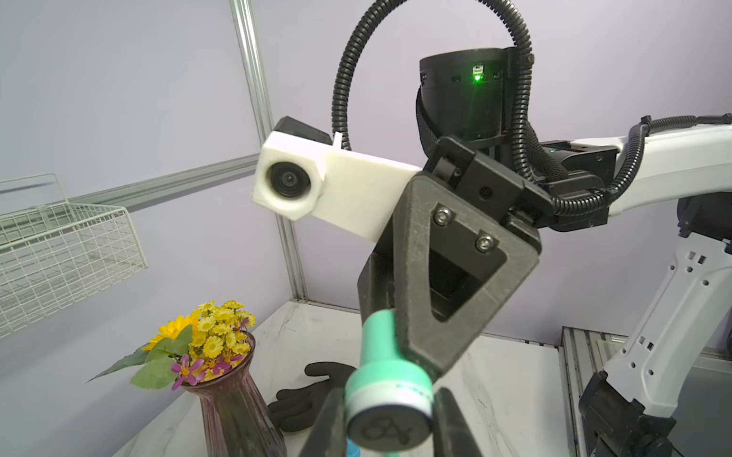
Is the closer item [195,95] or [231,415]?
[231,415]

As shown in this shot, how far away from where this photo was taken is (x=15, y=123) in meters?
0.47

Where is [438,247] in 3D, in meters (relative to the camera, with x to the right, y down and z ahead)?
(0.033, 0.008, 0.142)

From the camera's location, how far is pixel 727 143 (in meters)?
0.23

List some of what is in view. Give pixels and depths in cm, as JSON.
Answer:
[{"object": "dark glove", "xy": [310, 399], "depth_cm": 59.4}]

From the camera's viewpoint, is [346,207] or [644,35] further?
[644,35]

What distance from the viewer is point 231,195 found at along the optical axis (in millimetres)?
803

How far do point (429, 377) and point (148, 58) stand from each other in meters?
0.74

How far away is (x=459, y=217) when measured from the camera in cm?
13.9

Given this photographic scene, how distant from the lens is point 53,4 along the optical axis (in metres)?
0.50

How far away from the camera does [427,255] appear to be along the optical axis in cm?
12.0

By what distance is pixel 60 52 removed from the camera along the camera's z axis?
20.06 inches

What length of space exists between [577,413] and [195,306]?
766mm

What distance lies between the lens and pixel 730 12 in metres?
0.42

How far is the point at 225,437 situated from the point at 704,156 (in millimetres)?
592

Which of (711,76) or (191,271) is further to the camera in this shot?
(191,271)

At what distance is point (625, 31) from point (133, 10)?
32.57 inches

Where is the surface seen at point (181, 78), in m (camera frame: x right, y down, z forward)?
(-0.361, -0.280, 0.670)
